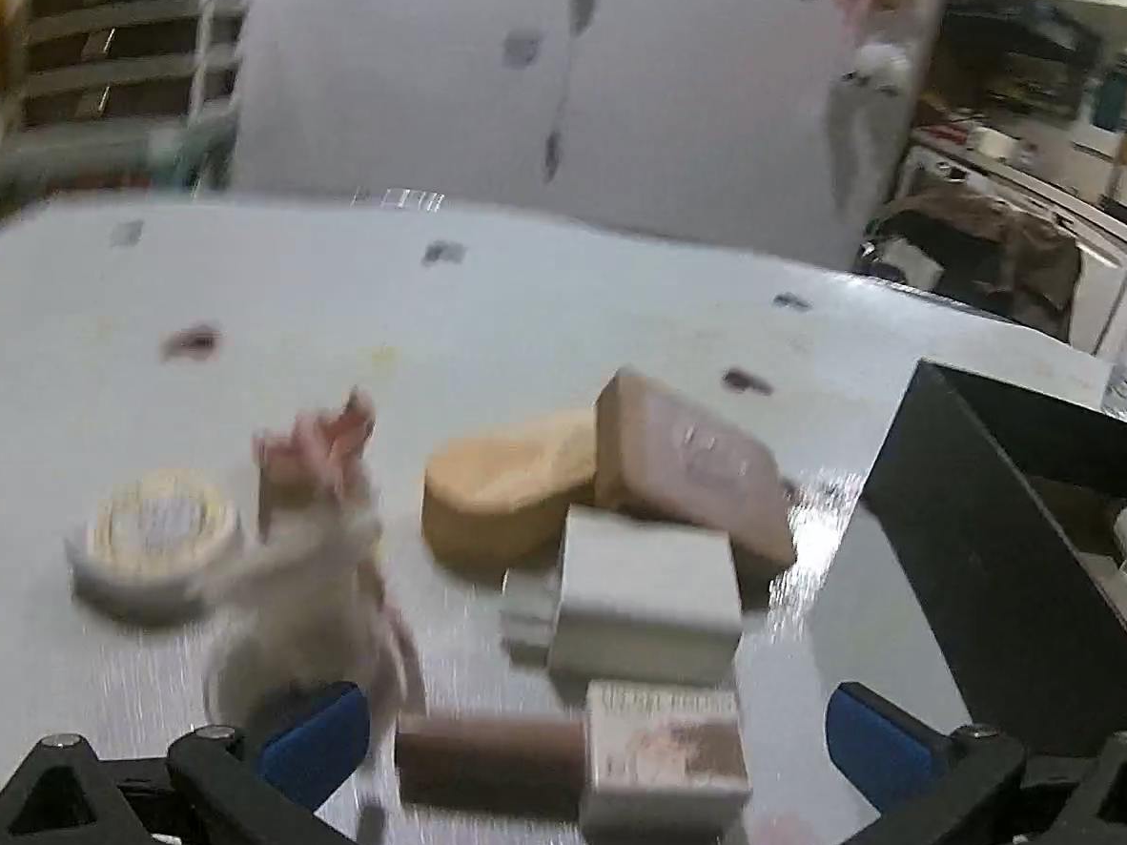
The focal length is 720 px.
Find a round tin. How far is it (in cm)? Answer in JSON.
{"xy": [158, 539], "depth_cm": 18.1}
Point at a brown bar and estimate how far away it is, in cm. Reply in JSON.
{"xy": [487, 758], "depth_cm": 15.7}
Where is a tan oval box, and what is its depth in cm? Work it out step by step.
Position in the image: (506, 486)
Endpoints: (497, 431), (532, 560)
Apparent size = sqrt((532 - 497)^2 + (560 - 431)^2) = 134 px
True size: about 4.5 cm
Distance from the camera = focal length * true size / apparent size = 720 * 4.5 / 134 = 24.2 cm
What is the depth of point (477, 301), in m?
0.389
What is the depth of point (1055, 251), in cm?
105.3
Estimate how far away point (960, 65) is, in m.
2.518
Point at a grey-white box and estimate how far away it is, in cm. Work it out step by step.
Position in the image: (649, 601)
Endpoints: (559, 590), (740, 614)
Apparent size = sqrt((740 - 559)^2 + (614 - 590)^2) = 183 px
True size: about 5.0 cm
Distance from the camera = focal length * true size / apparent size = 720 * 5.0 / 183 = 19.7 cm
